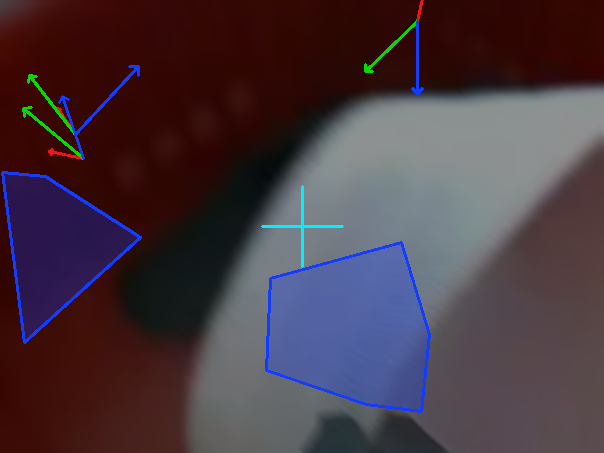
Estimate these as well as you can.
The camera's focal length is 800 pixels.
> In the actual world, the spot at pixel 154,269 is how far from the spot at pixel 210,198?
7.1 centimeters
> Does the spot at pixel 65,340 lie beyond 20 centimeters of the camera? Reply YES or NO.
YES
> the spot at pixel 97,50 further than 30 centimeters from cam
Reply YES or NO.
YES
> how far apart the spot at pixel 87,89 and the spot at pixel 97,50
2.7 centimeters
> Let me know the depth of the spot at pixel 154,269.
56.7 centimeters
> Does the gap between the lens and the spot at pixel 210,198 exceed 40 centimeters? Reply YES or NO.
YES
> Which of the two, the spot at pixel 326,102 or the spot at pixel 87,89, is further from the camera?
the spot at pixel 326,102
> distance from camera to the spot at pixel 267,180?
59.6 centimeters
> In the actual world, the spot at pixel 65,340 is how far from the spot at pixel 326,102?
27.4 centimeters
